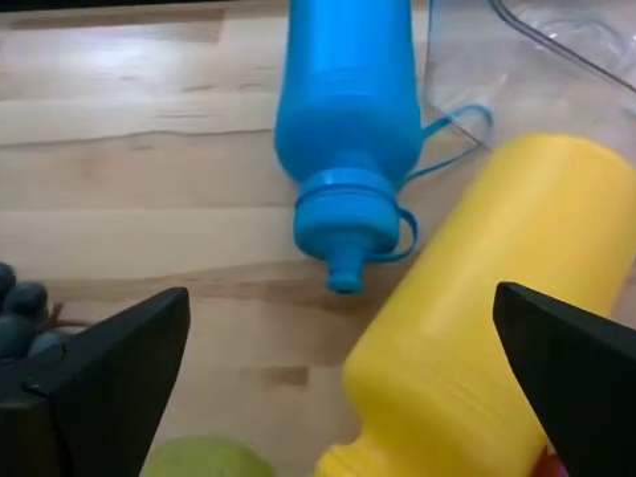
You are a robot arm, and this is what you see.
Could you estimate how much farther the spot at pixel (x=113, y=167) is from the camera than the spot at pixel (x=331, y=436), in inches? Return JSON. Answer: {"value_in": 2.9}
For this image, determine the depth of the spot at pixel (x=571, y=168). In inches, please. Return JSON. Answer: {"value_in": 6.7}
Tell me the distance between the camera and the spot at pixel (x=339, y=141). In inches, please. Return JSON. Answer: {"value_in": 7.6}
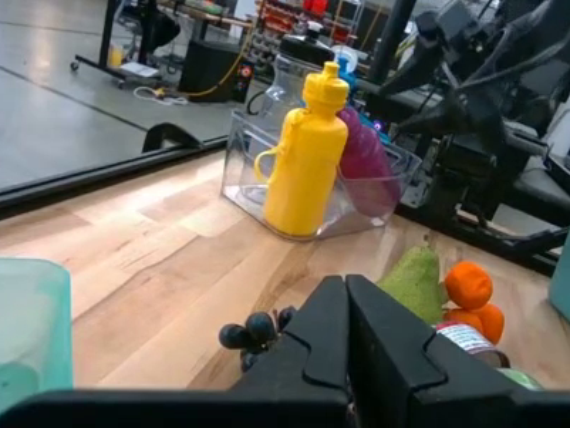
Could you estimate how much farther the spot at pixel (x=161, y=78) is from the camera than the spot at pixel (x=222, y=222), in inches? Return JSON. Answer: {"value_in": 137.1}
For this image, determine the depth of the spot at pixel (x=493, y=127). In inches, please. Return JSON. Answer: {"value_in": 18.9}
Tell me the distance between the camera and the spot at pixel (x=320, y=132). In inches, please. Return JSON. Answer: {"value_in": 19.1}
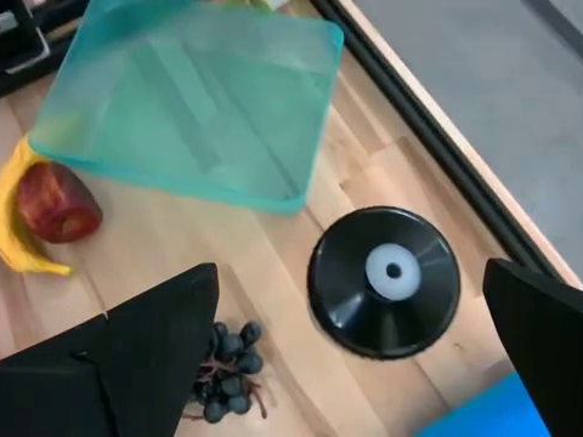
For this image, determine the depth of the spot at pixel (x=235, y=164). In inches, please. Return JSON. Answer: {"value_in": 16.3}
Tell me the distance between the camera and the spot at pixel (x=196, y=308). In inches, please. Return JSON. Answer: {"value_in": 3.7}
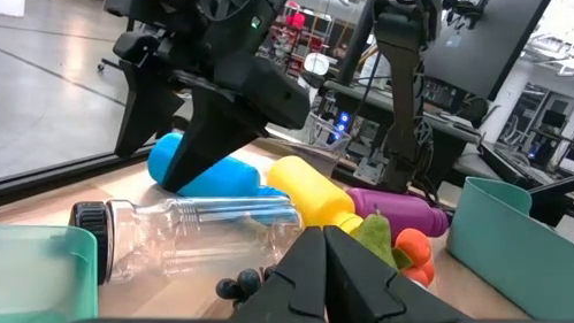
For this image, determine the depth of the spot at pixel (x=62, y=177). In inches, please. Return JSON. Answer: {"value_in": 17.5}
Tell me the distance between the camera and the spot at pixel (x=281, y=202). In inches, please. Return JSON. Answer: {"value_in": 14.8}
